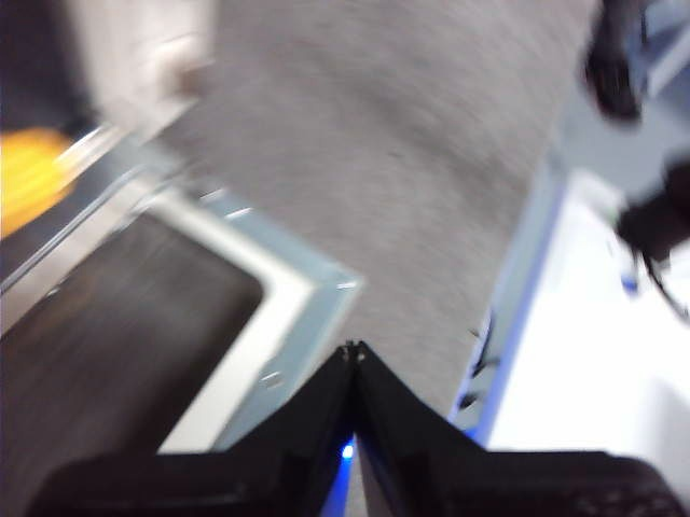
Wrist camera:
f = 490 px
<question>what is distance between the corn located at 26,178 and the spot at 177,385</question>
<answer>Approx. 12.1 centimeters</answer>
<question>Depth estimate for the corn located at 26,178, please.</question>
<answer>Approx. 19.6 centimeters</answer>
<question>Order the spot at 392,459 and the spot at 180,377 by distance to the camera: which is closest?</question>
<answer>The spot at 392,459</answer>
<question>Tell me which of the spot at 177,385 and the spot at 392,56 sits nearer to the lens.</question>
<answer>The spot at 177,385</answer>
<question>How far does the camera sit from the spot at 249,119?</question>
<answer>Approx. 36.4 centimeters</answer>
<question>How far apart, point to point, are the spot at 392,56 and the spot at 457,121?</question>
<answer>Approx. 8.5 centimeters</answer>
